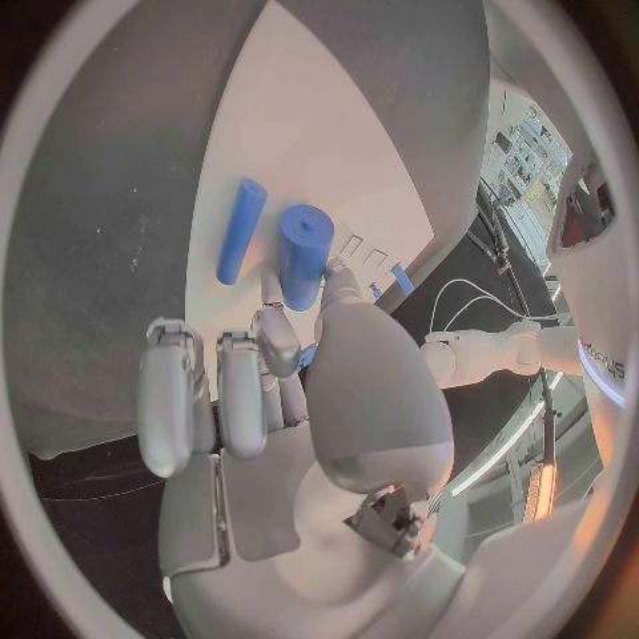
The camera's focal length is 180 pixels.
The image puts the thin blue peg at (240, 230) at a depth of 3.2 inches.
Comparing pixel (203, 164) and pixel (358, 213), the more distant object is pixel (358, 213).
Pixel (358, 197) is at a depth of 5.1 inches.
